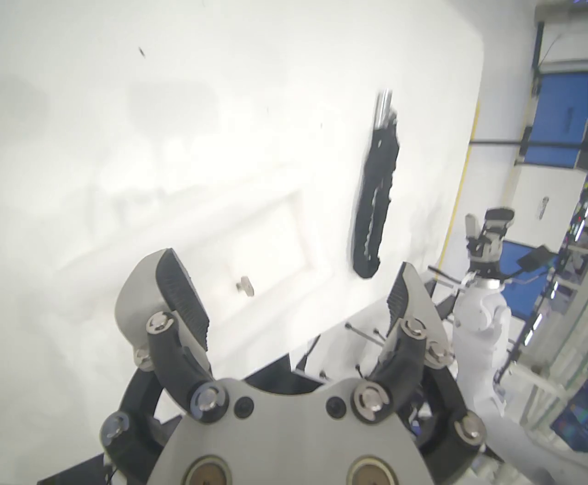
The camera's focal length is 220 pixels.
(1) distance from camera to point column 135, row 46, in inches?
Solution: Close to 6 in.
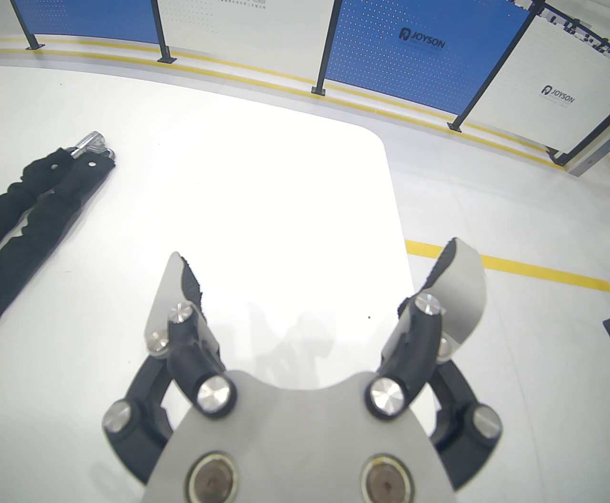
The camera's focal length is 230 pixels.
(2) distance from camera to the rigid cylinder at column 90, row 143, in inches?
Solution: Close to 11 in.
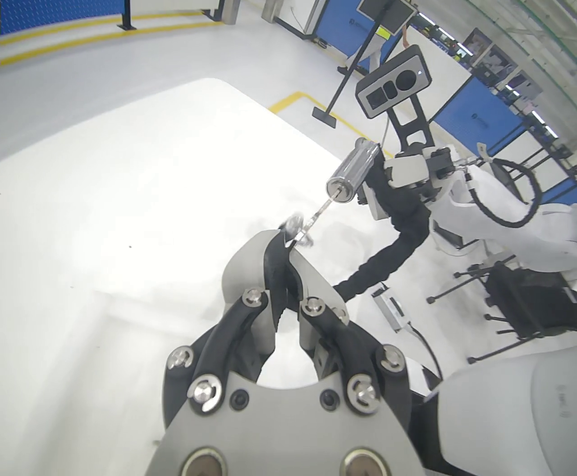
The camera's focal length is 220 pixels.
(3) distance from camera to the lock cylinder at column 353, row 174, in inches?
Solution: Close to 5 in.
